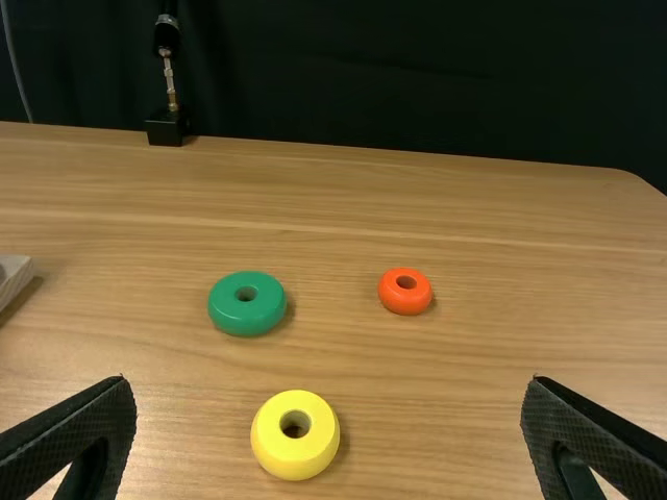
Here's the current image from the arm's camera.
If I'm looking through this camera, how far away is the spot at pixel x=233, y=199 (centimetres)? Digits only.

46

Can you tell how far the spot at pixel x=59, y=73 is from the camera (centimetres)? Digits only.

67

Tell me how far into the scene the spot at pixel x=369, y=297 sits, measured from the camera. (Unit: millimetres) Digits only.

341

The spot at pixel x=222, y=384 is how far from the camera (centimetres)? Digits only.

26

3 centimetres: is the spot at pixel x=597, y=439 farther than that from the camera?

Yep.

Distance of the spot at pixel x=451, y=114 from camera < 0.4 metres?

Nope.

